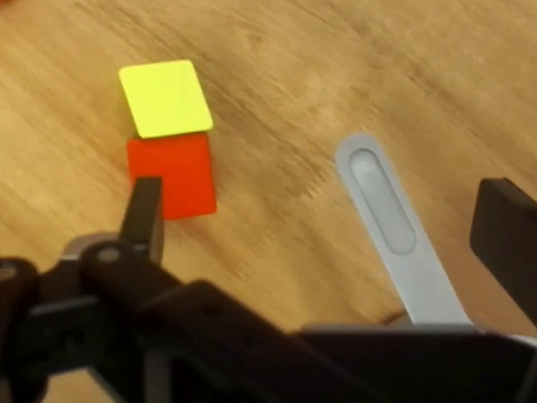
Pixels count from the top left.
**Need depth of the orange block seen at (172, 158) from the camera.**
229 millimetres.

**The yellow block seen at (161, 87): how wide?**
29 millimetres.

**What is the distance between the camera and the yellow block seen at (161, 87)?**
224 millimetres.

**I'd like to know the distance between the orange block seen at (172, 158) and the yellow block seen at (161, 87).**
28 millimetres.

